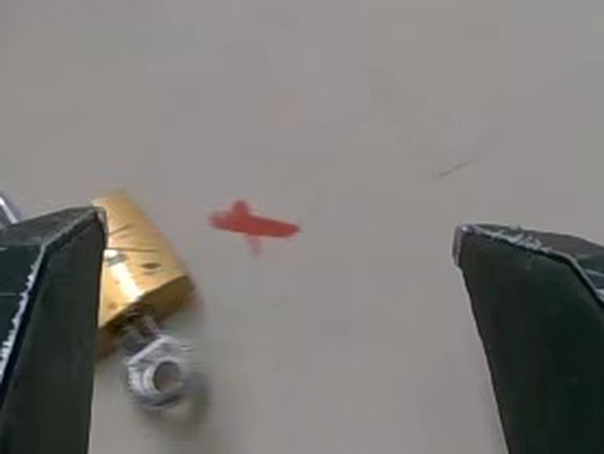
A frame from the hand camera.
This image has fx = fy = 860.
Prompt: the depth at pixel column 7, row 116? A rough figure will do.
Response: approx. 7 inches

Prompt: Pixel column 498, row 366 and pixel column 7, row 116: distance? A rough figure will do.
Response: approx. 5 inches

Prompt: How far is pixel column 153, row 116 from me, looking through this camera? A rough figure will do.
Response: approx. 7 inches

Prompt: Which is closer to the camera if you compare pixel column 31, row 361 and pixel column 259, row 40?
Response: pixel column 31, row 361

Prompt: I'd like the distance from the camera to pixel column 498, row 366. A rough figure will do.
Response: approx. 4 inches

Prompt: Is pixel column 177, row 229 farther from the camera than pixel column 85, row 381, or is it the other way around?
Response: pixel column 177, row 229

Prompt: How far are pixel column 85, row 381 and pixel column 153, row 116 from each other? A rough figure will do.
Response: approx. 4 inches

